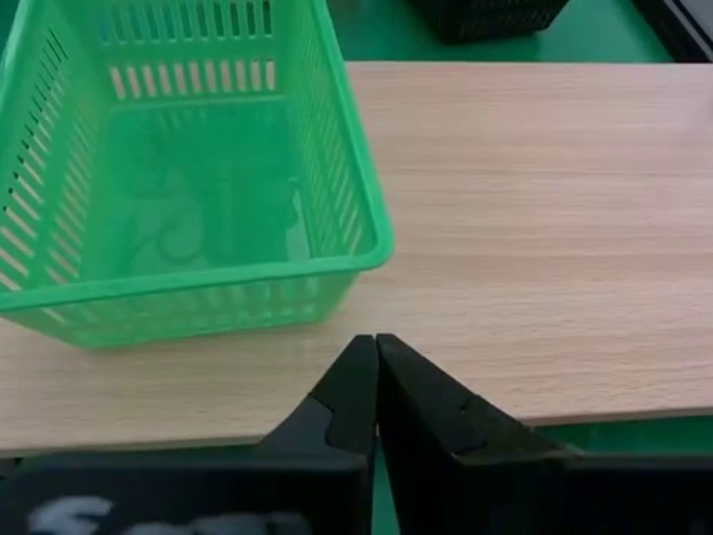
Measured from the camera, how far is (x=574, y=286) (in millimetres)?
202

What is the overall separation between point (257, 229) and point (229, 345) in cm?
5.3

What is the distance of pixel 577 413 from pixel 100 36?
9.75 inches

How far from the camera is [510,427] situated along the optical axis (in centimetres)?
6.5

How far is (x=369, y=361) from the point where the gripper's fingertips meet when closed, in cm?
2.1

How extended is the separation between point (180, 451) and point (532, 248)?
160mm

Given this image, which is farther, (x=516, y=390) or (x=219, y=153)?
(x=219, y=153)

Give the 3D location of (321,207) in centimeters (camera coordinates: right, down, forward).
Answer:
(-1.4, -2.3, 18.6)

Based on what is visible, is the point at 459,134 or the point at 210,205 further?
the point at 459,134

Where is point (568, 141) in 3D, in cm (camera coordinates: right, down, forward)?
(10.6, -6.3, 24.9)

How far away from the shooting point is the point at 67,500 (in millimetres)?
34

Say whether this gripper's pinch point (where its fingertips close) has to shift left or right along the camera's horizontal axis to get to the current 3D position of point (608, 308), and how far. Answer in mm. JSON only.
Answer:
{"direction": "right", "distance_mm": 97}

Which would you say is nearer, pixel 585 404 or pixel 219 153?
pixel 585 404

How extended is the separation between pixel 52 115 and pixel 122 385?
10.7cm

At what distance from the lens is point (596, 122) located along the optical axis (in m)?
0.260

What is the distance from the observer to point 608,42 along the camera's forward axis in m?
0.378

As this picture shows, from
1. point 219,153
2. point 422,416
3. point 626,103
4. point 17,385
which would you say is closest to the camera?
point 422,416

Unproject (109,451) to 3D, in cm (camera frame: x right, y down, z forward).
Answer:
(-8.1, 6.0, 15.2)

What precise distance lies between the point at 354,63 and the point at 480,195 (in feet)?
0.358

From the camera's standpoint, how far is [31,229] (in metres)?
0.153

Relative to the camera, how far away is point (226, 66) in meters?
0.229

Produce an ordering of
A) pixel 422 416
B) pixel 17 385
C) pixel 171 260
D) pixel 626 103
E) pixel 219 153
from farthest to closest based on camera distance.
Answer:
pixel 626 103 > pixel 219 153 > pixel 171 260 > pixel 17 385 > pixel 422 416

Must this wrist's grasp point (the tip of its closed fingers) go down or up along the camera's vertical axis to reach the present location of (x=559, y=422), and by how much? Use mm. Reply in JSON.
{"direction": "down", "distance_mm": 36}

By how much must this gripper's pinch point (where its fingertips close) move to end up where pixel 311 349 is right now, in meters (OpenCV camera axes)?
(-0.020, 0.011, 0.066)

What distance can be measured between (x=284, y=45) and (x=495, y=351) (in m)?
0.166

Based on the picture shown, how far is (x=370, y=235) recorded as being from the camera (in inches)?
5.30

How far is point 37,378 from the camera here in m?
0.160
